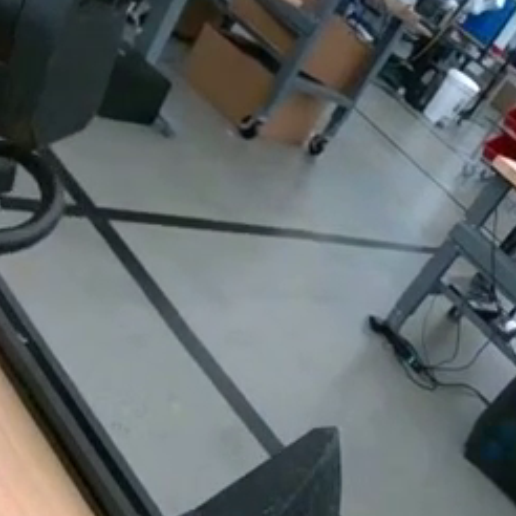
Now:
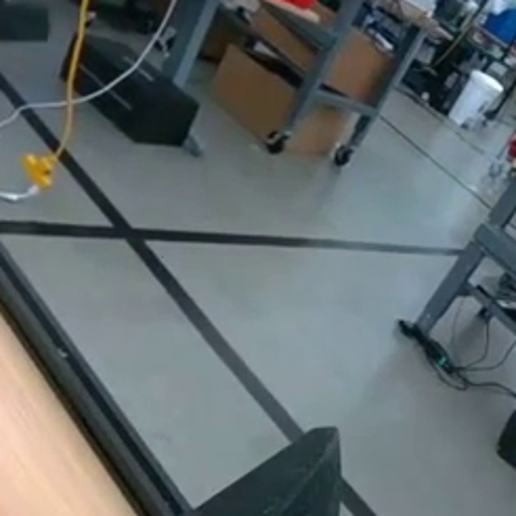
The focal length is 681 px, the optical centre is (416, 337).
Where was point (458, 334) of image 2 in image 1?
[428, 333]
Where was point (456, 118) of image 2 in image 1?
[431, 116]
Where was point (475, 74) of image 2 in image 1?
[452, 72]
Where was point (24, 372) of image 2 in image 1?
out of view
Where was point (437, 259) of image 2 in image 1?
[409, 255]
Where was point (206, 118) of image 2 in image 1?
[178, 98]
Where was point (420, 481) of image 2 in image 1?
[386, 481]
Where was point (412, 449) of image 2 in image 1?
[378, 449]
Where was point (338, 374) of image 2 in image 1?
[306, 368]
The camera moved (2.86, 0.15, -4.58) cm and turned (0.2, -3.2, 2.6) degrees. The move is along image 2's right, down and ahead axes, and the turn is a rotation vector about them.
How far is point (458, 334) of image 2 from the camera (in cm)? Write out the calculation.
Same point in image 1: (428, 333)
Lens distortion: small
Without the rotation = (428, 333) rotated by (-0.2, 3.2, -2.6) degrees = (466, 334)
Shift in x = 466 - 458 = 8 px, too small to triangulate
Depth ~ 298.4 cm
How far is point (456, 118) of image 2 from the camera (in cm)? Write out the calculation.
Same point in image 1: (431, 116)
Lens distortion: small
Without the rotation = (431, 116) rotated by (-0.2, 3.2, -2.6) degrees = (459, 117)
Shift in x = 459 - 456 = 3 px, too small to triangulate
Depth ~ 503.3 cm
